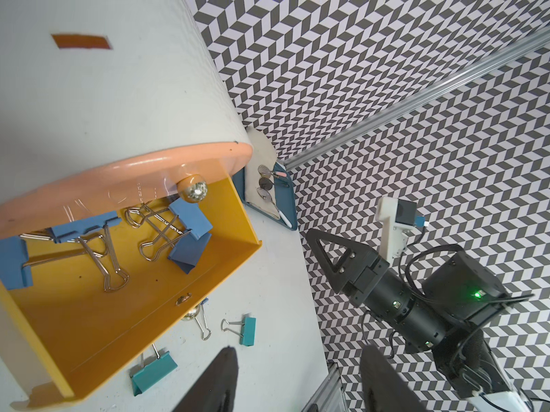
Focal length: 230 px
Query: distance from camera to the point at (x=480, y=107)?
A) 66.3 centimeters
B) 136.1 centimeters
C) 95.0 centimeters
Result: A
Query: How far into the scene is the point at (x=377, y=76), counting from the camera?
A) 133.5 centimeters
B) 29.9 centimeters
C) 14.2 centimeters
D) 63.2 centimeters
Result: D
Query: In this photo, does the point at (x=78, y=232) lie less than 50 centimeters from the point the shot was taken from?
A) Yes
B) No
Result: A
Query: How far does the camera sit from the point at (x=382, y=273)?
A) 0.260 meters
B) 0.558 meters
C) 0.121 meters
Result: A
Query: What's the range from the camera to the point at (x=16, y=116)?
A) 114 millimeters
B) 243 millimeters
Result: A
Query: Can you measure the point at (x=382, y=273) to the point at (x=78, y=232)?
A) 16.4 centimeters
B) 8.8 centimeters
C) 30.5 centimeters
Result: C
